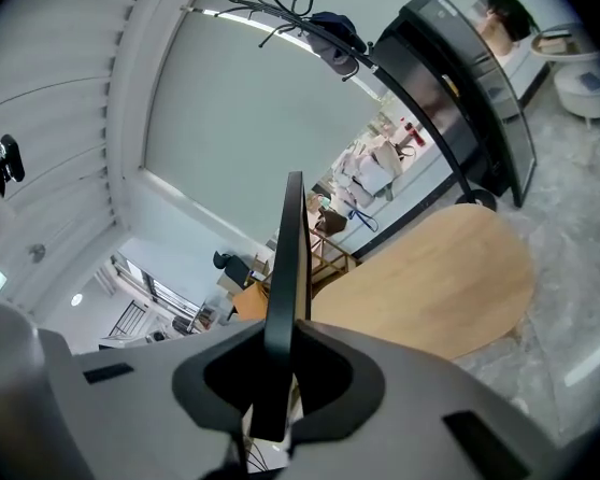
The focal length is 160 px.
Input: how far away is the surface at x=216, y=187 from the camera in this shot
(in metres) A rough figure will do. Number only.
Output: 1.5
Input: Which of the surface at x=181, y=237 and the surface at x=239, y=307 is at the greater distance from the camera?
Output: surface at x=181, y=237
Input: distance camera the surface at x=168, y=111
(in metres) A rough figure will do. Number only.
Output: 1.0
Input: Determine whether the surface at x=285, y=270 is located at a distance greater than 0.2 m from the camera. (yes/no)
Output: No
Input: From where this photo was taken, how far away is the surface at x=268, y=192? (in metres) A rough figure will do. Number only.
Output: 1.4
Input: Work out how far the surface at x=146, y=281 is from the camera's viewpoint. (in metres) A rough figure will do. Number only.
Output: 3.2
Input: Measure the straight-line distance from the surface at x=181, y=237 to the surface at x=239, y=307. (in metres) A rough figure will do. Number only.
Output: 1.2
